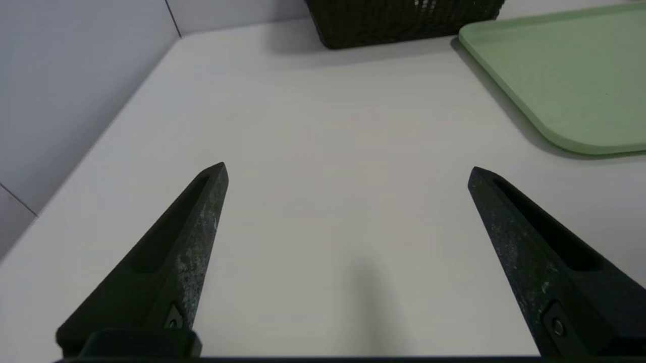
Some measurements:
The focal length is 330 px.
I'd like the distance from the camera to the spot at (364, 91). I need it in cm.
35.5 centimetres
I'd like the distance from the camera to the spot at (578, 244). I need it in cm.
8.1 centimetres
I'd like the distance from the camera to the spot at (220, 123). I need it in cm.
34.2 centimetres
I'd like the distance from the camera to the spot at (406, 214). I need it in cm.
22.5 centimetres
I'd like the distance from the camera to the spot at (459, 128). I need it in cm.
28.7 centimetres
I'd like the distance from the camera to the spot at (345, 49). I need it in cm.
44.3 centimetres
